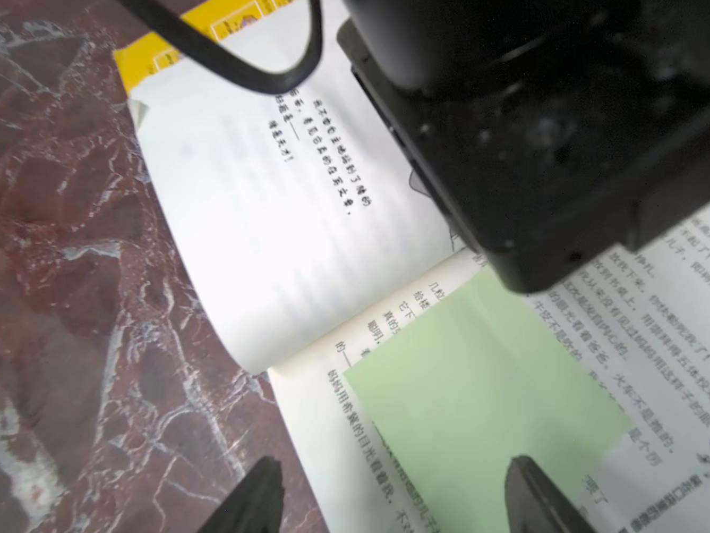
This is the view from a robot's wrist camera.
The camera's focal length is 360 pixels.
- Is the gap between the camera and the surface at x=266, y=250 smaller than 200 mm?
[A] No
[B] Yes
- B
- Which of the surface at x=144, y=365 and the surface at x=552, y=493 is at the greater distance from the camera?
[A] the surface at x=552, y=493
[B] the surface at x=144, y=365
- B
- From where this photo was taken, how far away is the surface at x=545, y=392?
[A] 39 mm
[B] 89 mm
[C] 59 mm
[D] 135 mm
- D
